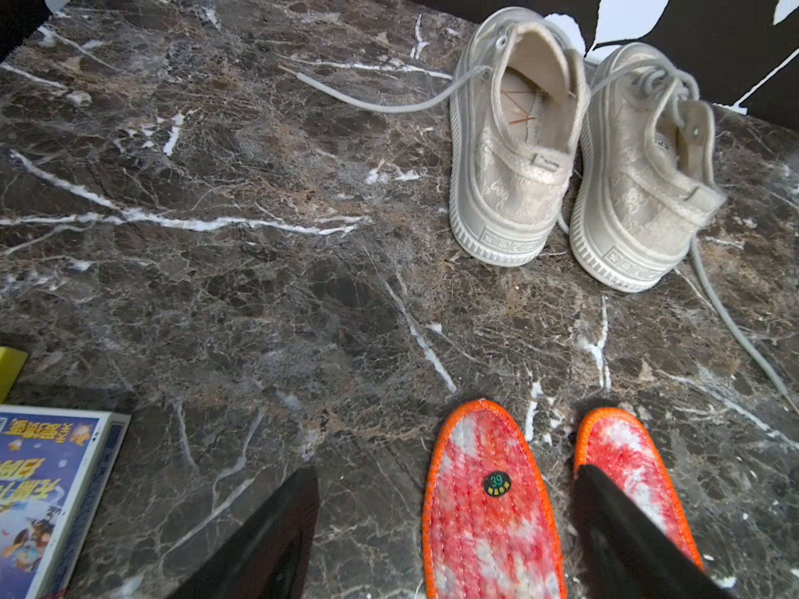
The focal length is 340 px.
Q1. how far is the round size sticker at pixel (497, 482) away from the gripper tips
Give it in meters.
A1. Distance from the claw tips to the round size sticker at pixel (497, 482) is estimated at 0.116m.

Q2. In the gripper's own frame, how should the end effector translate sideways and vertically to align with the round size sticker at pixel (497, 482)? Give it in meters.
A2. The alignment correction needed for the round size sticker at pixel (497, 482) in the gripper's own frame is 0.032m right and 0.092m down.

